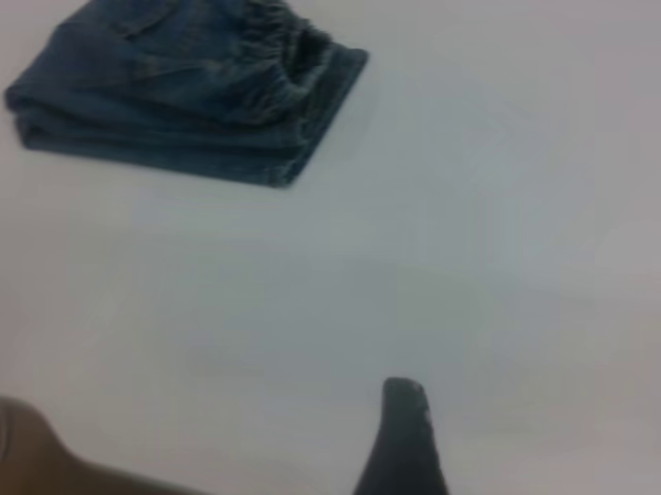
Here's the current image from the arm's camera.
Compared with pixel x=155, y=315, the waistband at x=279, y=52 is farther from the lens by 0.079 m.
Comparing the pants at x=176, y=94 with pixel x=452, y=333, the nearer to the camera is pixel x=452, y=333.
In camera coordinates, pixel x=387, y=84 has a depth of 0.586 m.
